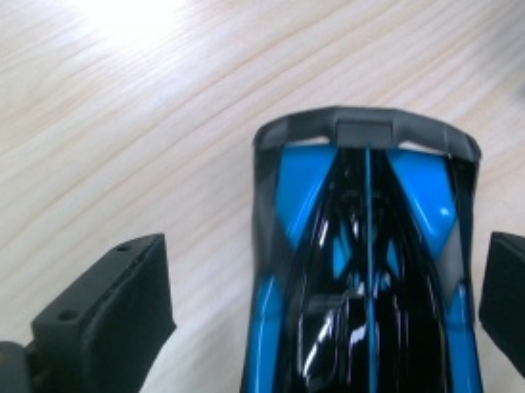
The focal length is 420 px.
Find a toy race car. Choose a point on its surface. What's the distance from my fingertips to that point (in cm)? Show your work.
Where the fingertips would meet: at (321, 257), depth ≈ 11.4 cm
Toy race car: at (363, 388), depth ≈ 9.7 cm
Forward = object depth - fingertip depth = 9.7 - 11.4 = -1.7 cm
Right of the fingertips ≈ 0.8 cm
Down from the fingertips ≈ 2.9 cm
Straight-line distance = √(forward² + right² + down²) = √((-1.7)² + 0.8² + 2.9²) = 3.5 cm
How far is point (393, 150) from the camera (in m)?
0.126
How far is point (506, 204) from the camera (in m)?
0.157
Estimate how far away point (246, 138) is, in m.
0.166
